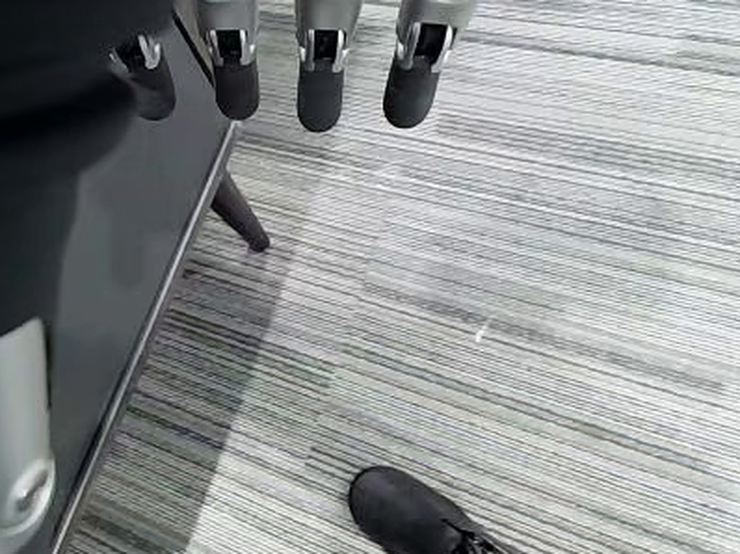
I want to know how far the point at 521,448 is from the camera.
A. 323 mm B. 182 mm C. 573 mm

C.

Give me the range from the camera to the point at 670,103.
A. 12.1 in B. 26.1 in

B.

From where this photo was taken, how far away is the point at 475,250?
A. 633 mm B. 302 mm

A.

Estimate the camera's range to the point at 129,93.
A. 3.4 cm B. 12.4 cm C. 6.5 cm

C.

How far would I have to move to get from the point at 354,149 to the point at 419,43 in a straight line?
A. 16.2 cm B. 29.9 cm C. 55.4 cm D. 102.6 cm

C.

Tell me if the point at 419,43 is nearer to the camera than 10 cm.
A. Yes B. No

B.

